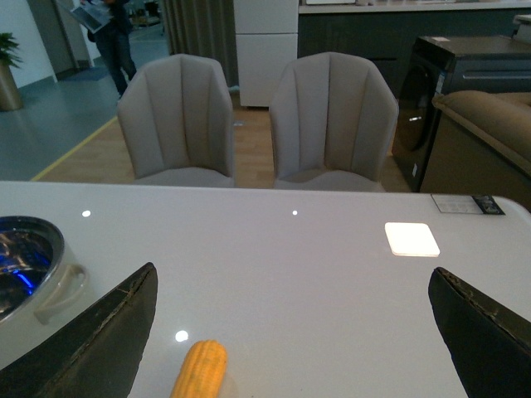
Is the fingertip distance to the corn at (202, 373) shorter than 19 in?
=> yes
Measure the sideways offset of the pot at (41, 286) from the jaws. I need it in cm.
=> left: 25.9 cm
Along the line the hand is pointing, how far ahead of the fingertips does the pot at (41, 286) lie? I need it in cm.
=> 19.3 cm
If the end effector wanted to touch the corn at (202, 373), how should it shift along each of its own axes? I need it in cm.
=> left: 8.0 cm, down: 28.3 cm and forward: 14.8 cm
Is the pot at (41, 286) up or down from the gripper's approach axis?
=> down
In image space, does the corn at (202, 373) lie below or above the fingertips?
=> below
